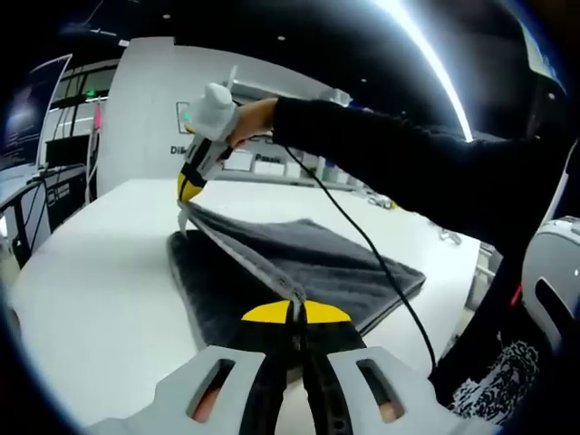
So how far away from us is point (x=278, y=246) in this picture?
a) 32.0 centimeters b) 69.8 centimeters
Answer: a) 32.0 centimeters
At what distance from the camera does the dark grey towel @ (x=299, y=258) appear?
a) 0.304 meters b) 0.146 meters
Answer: a) 0.304 meters
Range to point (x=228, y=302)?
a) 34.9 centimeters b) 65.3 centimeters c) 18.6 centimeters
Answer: c) 18.6 centimeters
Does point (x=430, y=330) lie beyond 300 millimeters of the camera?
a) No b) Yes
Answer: a) No
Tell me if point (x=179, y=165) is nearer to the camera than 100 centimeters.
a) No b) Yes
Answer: a) No
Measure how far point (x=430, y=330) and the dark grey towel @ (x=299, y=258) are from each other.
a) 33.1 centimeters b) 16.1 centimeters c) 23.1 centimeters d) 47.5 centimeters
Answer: c) 23.1 centimeters
